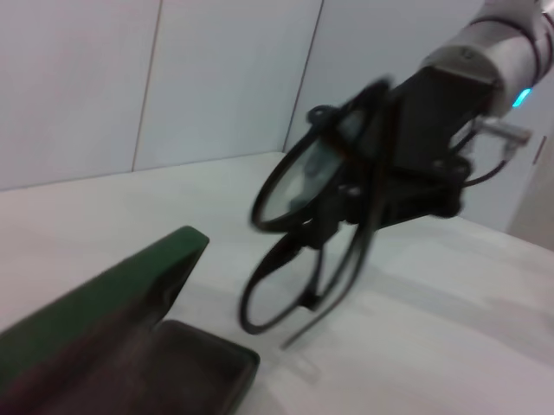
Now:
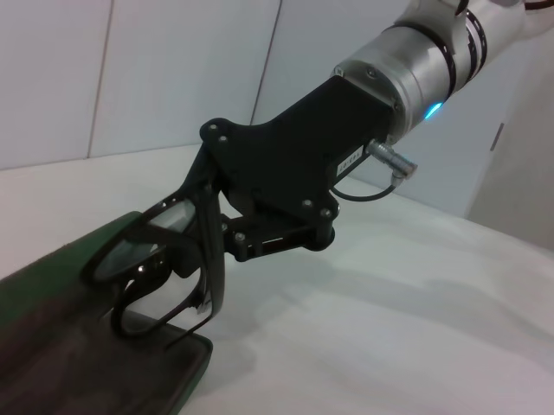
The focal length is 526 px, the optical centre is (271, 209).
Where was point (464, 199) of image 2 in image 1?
[506, 212]
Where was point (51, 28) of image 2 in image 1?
[102, 46]
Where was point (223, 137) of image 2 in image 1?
moved
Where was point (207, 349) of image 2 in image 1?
[254, 362]
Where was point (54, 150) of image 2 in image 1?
[101, 162]
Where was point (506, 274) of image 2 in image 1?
[551, 290]
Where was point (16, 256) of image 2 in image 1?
[70, 266]
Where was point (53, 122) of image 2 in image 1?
[101, 136]
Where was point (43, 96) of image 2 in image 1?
[93, 111]
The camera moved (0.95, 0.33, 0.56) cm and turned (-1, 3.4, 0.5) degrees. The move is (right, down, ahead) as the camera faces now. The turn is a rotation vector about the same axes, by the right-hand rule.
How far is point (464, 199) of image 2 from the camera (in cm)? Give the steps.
In image 1: (506, 212)
Lens distortion: small
Corrected for the turn = (506, 212) rotated by (1, -3.4, -0.5) degrees = (469, 201)
Shift in x = 469 - 464 = 5 px, too small to triangulate
Estimated depth ≈ 81.5 cm
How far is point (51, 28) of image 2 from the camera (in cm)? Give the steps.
In image 1: (102, 46)
Lens distortion: small
Corrected for the turn = (102, 46) rotated by (1, -3.4, -0.5) degrees = (64, 34)
Shift in x = 64 - 51 = 13 px
Pixels from centre = 64 - 271 = -207 px
Depth = (focal length * move right - pixels from centre * move ahead) / shift = (526 * 0.95 - (-207) * 0.56) / 13 = (499.7 - (-115.92)) / 13 = 615.62 / 13 = 47.4 cm
